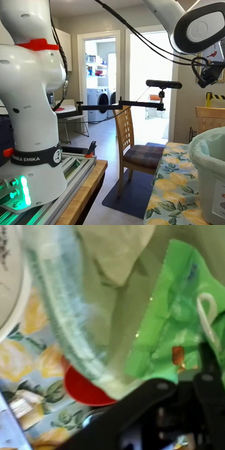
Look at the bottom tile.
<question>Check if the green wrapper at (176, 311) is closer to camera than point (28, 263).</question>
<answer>yes</answer>
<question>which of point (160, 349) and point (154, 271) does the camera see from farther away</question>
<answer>point (154, 271)</answer>
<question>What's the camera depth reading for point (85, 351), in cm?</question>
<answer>26.3 cm</answer>
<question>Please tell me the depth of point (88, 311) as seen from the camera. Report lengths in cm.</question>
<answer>25.8 cm</answer>
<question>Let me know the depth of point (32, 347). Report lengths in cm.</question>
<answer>51.8 cm</answer>
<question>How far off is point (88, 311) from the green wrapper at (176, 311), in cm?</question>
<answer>10.1 cm</answer>
